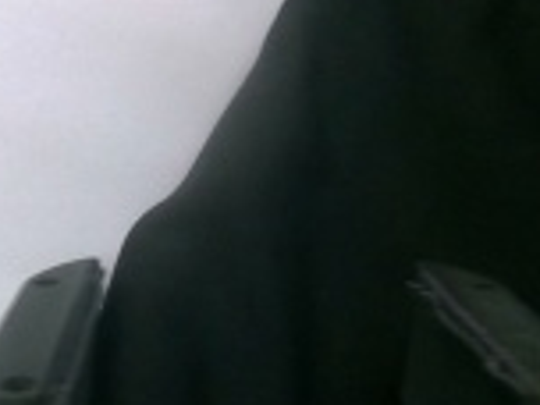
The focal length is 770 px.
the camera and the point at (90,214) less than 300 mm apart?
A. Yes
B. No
A
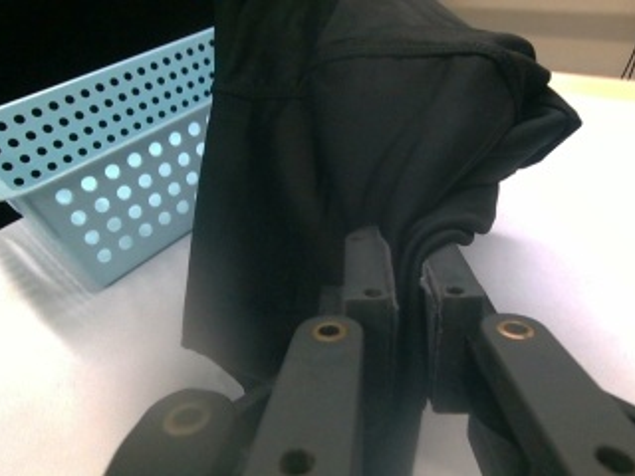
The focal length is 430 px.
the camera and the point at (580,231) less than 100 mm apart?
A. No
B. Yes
A
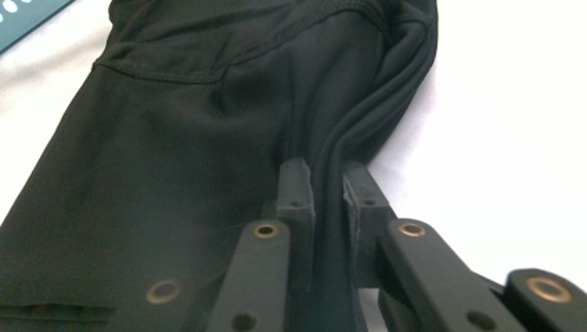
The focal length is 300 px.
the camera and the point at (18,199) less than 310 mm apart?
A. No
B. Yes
B
